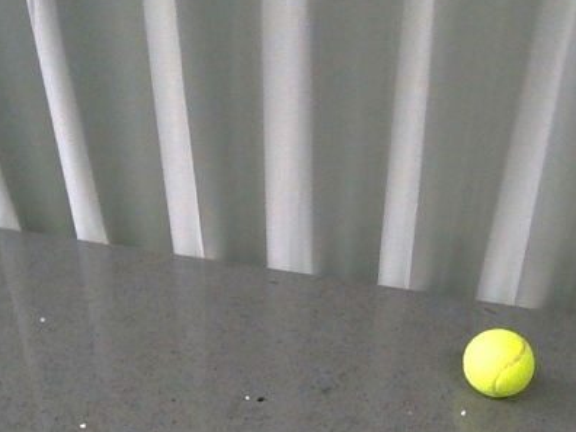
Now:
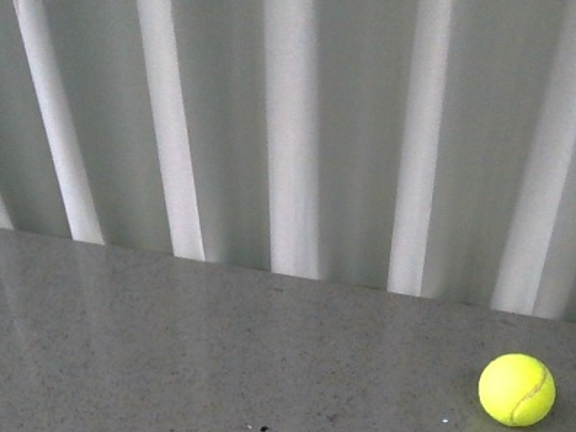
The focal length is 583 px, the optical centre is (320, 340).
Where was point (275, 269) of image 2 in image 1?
[271, 265]
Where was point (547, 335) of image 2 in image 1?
[529, 322]
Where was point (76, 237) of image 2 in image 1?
[81, 237]
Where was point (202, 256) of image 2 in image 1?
[202, 253]
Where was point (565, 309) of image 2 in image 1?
[545, 300]
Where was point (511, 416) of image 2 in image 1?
[493, 386]
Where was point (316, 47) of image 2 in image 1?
[310, 52]
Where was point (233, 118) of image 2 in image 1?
[232, 120]
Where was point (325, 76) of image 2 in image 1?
[318, 79]
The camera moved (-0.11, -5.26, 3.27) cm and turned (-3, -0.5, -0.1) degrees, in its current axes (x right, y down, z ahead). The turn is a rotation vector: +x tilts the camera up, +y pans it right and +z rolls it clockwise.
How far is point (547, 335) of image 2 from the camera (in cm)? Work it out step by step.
Match in image 1: (529, 322)
Lens distortion: small
With the camera's turn undone = (529, 322) rotated by (3, 0.5, 0.1) degrees = (535, 292)
Shift in y = 292 - 335 = -43 px
Pixels from centre = 292 - 340 = -48 px
Depth = (focal length × move down - pixels from centre × move ahead) / shift = (583 × (-5.26) - (-48) × 3.27) / (-43) = (-3066.58 - (-156.96)) / (-43) = -2909.62 / (-43) = 67.7 cm
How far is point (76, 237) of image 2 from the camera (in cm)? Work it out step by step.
Match in image 1: (81, 237)
Lens distortion: small
With the camera's turn undone = (81, 237) rotated by (3, 0.5, 0.1) degrees = (85, 205)
Shift in y = 205 - 237 = -32 px
Pixels from centre = 205 - 340 = -135 px
Depth = (focal length × move down - pixels from centre × move ahead) / shift = (583 × (-5.26) - (-135) × 3.27) / (-32) = (-3066.58 - (-441.45)) / (-32) = -2625.13 / (-32) = 82.0 cm
